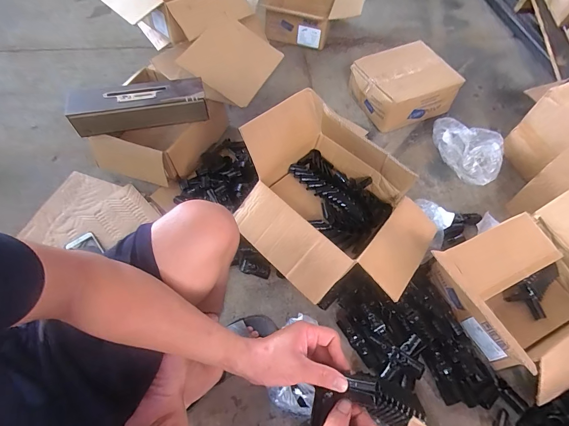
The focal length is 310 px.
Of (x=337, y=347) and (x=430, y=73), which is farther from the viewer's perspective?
(x=430, y=73)

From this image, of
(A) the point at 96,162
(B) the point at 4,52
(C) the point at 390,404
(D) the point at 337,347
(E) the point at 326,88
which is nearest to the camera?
(D) the point at 337,347

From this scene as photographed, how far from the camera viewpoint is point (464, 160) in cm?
102.2

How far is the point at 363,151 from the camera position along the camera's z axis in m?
0.861

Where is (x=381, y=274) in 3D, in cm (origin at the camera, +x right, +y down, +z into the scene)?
(22.9, 14.6, 73.4)

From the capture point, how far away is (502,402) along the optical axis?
733mm

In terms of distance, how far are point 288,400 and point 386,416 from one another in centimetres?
22.2

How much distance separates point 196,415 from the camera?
2.360ft

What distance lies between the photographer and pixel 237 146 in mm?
1109

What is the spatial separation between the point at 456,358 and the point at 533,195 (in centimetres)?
58.4

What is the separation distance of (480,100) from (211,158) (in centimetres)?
112.8

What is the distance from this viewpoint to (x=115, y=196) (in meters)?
1.029

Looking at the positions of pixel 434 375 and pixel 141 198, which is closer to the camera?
pixel 434 375

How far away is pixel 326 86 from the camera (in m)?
1.320

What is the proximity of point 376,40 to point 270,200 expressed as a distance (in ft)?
3.922

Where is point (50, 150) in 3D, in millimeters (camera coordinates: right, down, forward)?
(-890, -240, 1181)

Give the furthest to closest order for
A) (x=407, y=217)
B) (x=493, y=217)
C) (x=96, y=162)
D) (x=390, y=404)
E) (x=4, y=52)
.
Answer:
(x=4, y=52)
(x=96, y=162)
(x=493, y=217)
(x=407, y=217)
(x=390, y=404)

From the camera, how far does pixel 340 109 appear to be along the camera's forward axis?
4.191 ft

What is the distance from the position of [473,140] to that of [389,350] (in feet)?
2.462

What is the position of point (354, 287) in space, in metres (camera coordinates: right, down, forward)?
(0.184, 0.195, 0.818)

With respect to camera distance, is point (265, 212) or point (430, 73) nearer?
point (265, 212)

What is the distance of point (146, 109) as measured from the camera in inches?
38.00

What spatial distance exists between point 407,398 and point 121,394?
59.4 cm
